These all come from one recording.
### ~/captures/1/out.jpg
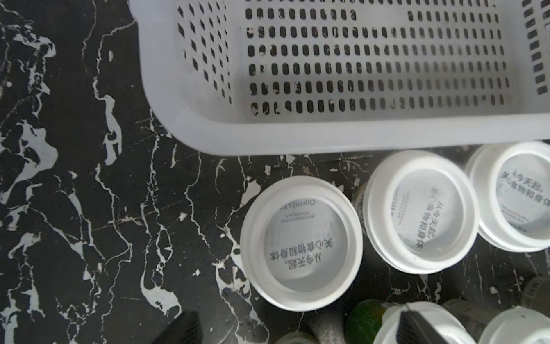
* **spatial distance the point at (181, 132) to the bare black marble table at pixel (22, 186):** 17.2 cm
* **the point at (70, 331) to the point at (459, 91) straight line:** 36.3 cm
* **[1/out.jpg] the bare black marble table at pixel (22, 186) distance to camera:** 22.1 cm
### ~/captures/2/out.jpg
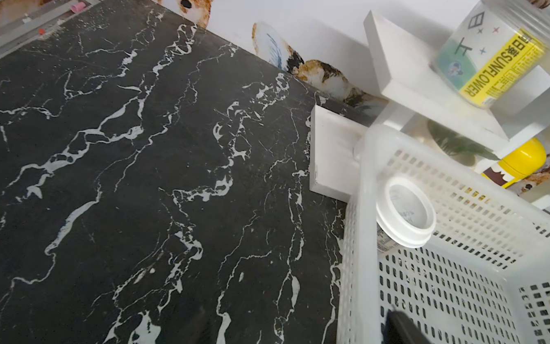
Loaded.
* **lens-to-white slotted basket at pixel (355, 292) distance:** 17.9 cm
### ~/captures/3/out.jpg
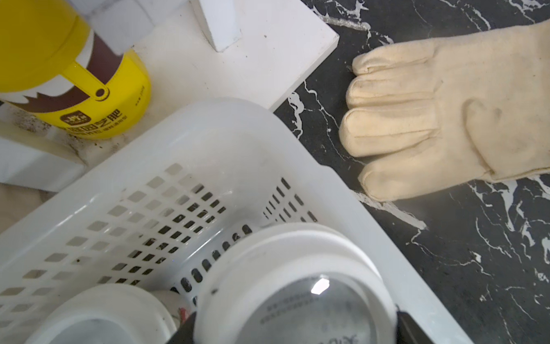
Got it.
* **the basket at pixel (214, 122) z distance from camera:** 12.7 cm
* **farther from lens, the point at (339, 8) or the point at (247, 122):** The point at (339, 8)
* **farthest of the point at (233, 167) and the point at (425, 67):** The point at (425, 67)
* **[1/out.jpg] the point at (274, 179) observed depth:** 23.0 cm
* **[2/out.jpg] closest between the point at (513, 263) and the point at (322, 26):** The point at (513, 263)
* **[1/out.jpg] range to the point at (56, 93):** 23.0 cm
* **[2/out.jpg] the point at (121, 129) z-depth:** 30.4 cm
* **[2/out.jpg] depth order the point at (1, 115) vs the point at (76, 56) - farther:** The point at (76, 56)
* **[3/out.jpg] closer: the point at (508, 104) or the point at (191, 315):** The point at (191, 315)
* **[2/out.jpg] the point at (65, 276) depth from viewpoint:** 21.6 cm
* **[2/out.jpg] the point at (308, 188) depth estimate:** 34.9 cm
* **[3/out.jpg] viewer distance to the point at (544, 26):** 24.3 cm
